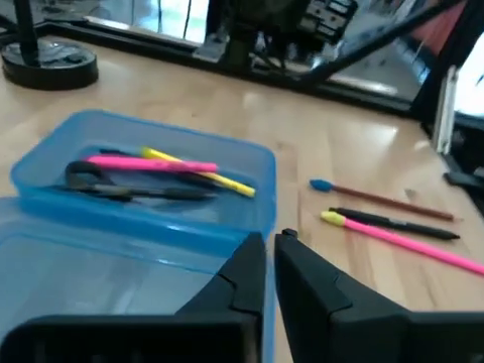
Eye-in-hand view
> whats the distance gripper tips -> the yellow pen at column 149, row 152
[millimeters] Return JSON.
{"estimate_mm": 265}
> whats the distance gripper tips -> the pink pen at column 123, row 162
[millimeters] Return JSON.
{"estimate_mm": 252}
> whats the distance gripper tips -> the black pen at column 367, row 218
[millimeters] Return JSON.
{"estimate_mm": 266}
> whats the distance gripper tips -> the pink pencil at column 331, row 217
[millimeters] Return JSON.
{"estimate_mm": 239}
